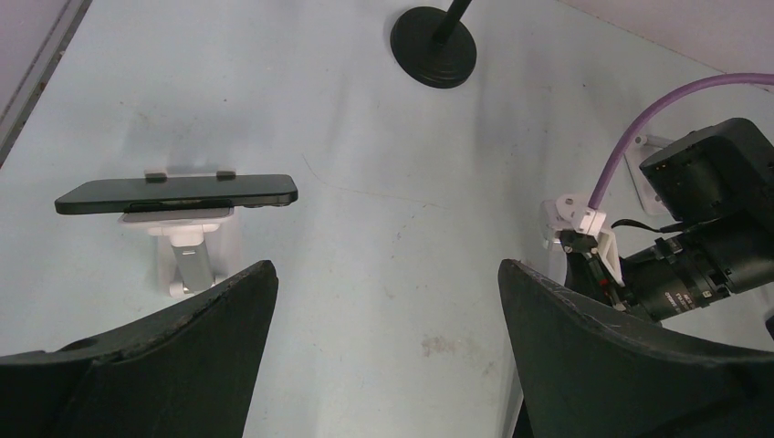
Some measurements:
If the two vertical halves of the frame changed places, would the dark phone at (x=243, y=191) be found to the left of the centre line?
no

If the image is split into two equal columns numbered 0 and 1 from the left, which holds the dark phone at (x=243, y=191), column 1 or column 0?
column 0

